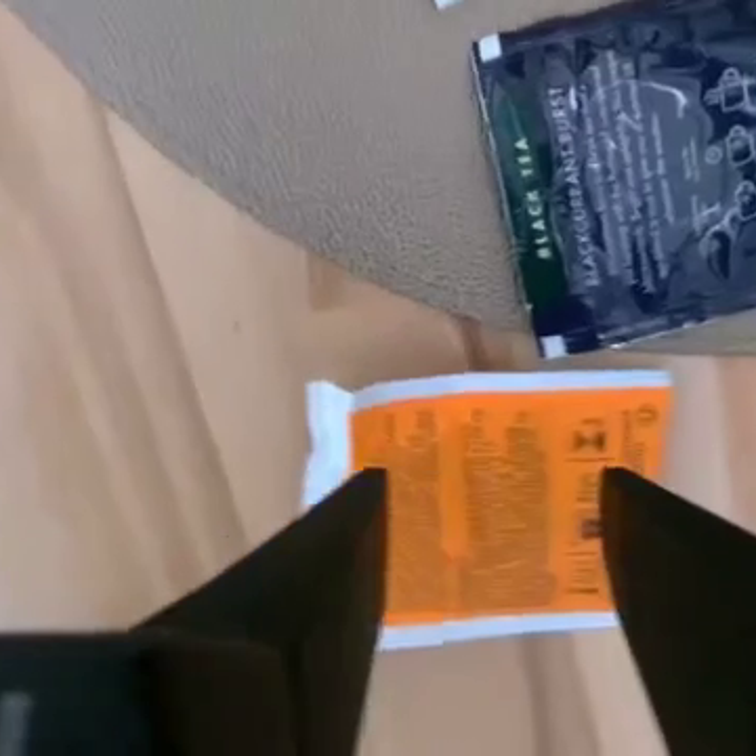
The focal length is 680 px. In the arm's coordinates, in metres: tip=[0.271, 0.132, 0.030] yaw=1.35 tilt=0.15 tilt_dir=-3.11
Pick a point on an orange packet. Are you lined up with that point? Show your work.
Orange packet: pixel (494, 442)
Going straight down, the gripper lands at: (491, 443)
Error right in the picture ≈ 0.001 m
Error up in the picture ≈ 0.000 m
Picture right, in the arm's axes = (cos(yaw), sin(yaw)) = (cos(1.35), sin(1.35)) = (0.219, 0.976)
Picture up, in the arm's axes = (-sin(yaw), cos(yaw)) = (-0.976, 0.219)
Move = error right × picture right + error up × picture up = 0.001 × (0.219, 0.976) + 0.000 × (-0.976, 0.219) = (0.000, 0.001) m
Goal = tip + move = (0.271, 0.132) + (0.000, 0.001) = (0.271, 0.133) m
Distance to move = √(0.000² + 0.001²) = 0.001 m
Lined up (within 0.02 m)? 0.001 < 0.02, so yes
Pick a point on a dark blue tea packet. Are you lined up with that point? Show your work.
Dark blue tea packet: pixel (675, 108)
Going straight down, the gripper lands at: (491, 443)
Error right in the picture ≈ 0.035 m
Error up in the picture ≈ 0.067 m
Picture right, in the arm's axes = (cos(yaw), sin(yaw)) = (cos(1.35), sin(1.35)) = (0.219, 0.976)
Picture up, in the arm's axes = (-sin(yaw), cos(yaw)) = (-0.976, 0.219)
Move = error right × picture right + error up × picture up = 0.035 × (0.219, 0.976) + 0.067 × (-0.976, 0.219) = (-0.058, 0.049) m
Goal = tip + move = (0.271, 0.132) + (-0.058, 0.049) = (0.213, 0.181) m
Distance to move = √((-0.058)² + 0.049²) = 0.076 m
Lined up (within 0.02 m)? 0.076 ≥ 0.02, so no
